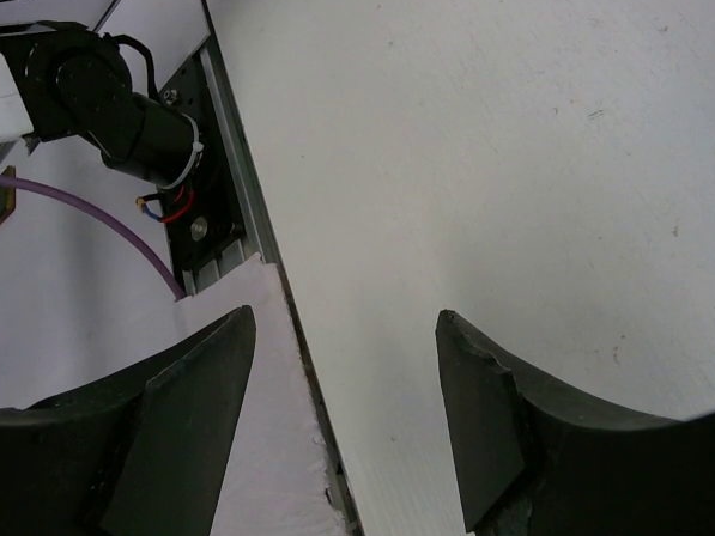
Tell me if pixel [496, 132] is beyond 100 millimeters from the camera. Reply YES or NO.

YES

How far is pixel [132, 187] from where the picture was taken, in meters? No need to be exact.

0.47 meters

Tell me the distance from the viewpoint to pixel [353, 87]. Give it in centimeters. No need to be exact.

31 centimeters

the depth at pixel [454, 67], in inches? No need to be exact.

11 inches

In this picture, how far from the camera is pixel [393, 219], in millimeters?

276 millimeters

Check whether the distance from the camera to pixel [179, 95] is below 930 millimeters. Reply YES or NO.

YES

